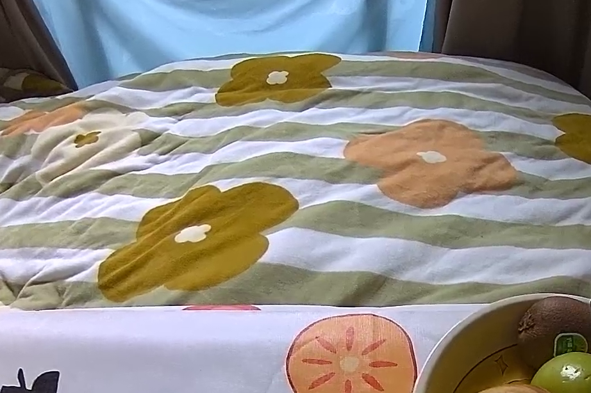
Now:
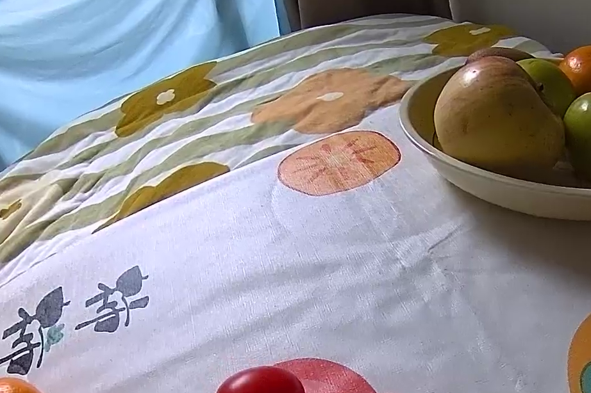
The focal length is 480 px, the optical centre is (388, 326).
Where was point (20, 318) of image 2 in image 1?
[17, 383]
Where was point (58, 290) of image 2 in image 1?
[55, 376]
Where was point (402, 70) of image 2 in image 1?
[517, 152]
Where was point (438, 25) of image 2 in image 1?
[574, 106]
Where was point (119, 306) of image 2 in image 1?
out of view
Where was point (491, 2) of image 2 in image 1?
out of view
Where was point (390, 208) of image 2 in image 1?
out of view
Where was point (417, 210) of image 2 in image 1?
out of view
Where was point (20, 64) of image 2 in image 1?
out of view
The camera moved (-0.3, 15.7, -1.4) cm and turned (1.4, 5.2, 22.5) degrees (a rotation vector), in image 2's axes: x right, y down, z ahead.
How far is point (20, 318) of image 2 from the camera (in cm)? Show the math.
Same point in image 1: (17, 383)
Lens distortion: too large to triangulate
Estimated depth ≈ 25.6 cm
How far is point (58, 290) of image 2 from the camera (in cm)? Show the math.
Same point in image 1: (55, 376)
Lens distortion: too large to triangulate
Estimated depth ≈ 26.8 cm
